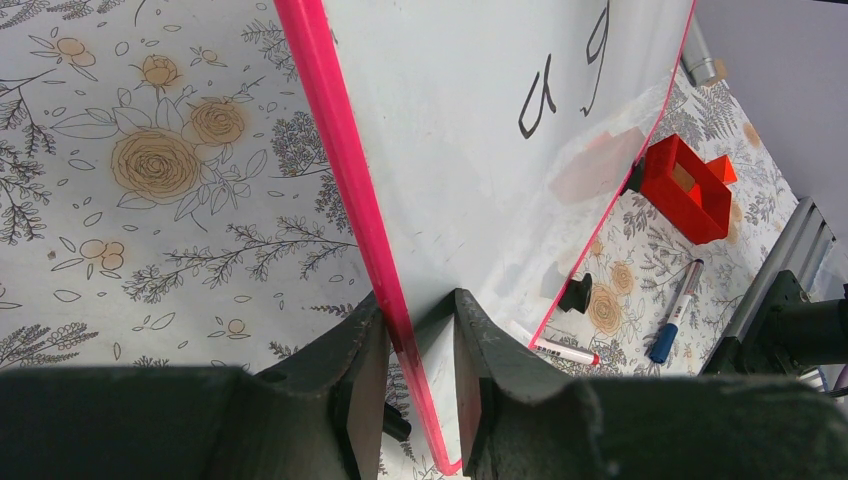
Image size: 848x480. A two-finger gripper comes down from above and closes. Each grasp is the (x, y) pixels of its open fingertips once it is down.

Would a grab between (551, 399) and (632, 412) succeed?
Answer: No

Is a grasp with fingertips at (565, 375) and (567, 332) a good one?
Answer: Yes

